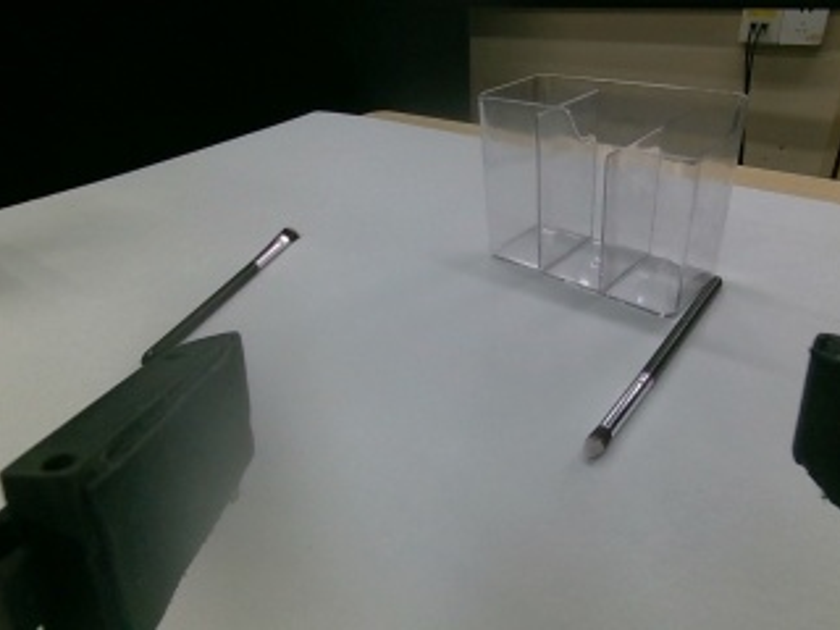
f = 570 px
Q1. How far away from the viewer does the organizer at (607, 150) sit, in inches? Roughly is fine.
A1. 11 in

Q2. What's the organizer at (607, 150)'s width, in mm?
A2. 131 mm

